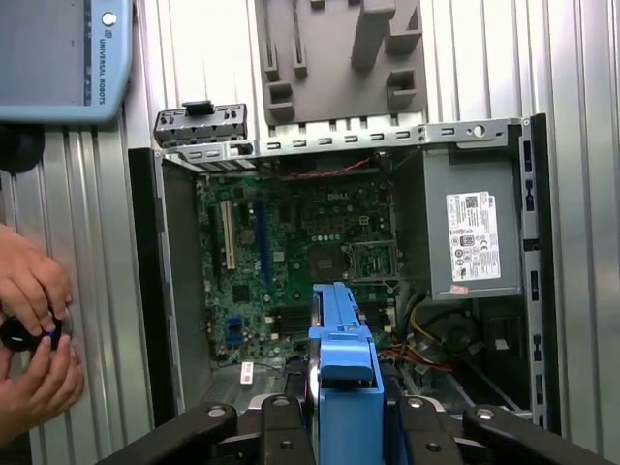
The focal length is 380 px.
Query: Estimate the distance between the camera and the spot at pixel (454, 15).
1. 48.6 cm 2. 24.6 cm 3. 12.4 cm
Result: 1. 48.6 cm
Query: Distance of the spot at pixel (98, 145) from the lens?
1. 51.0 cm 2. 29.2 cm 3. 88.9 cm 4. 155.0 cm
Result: 1. 51.0 cm
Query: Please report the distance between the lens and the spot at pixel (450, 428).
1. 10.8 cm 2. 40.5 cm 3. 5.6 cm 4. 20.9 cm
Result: 1. 10.8 cm
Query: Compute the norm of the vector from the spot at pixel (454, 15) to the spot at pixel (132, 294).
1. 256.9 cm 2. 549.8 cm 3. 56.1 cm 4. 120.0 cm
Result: 3. 56.1 cm
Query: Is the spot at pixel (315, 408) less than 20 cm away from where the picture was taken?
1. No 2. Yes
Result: 2. Yes
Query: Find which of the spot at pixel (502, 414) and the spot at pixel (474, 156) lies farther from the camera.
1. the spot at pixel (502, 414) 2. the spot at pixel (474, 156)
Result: 2. the spot at pixel (474, 156)
